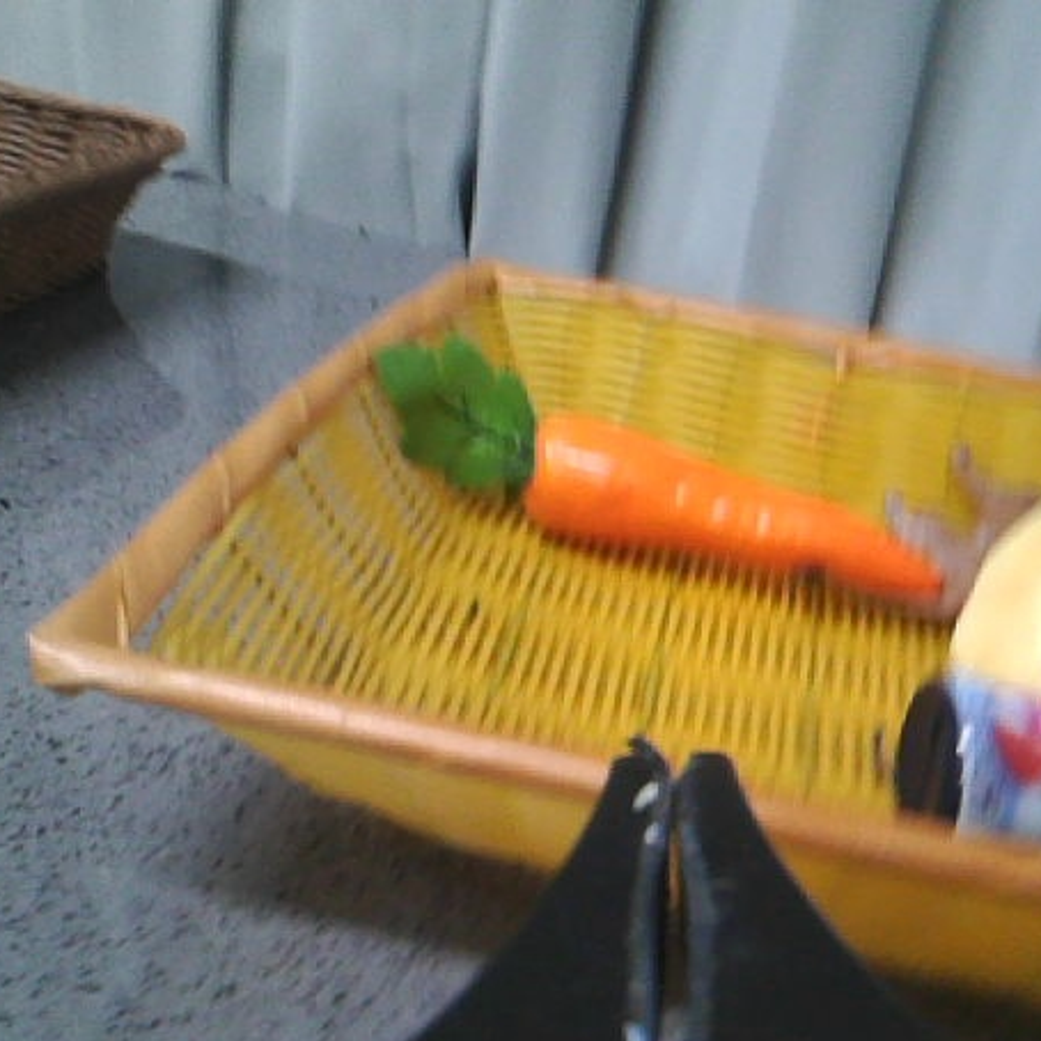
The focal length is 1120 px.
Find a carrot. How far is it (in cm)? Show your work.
Position in the image: (597, 480)
Endpoints: (382, 382), (874, 596)
Span in pixels = √((874 − 382)² + (596 − 382)²) = 537 px
Actual span ≈ 17.0 cm
Distance from the camera = focal length × actual span / span in pixels = 1120 × 17.0 / 537 = 35.5 cm
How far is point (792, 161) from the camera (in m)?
0.594
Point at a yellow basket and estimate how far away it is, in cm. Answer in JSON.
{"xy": [448, 666], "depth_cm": 31.0}
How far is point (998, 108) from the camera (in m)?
0.577
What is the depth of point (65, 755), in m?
0.268
